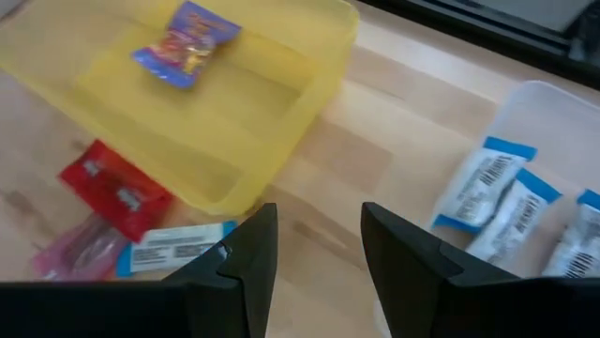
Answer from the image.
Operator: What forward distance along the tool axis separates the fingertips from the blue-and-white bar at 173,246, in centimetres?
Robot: 9.6 centimetres.
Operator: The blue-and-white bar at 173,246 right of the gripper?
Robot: No.
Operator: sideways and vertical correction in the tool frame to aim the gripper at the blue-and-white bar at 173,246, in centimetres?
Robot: 10.4 centimetres left / 7.9 centimetres down.
